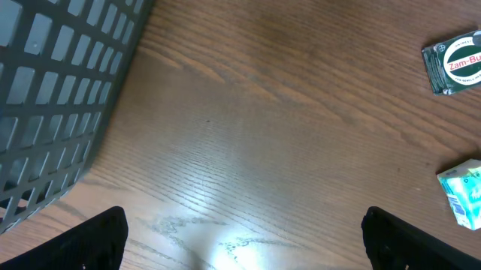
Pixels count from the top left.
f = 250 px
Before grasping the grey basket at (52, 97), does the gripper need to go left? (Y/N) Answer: Y.
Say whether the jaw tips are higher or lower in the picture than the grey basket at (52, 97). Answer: Lower.
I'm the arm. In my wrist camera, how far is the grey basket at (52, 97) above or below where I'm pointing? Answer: Up: 1.6 centimetres.
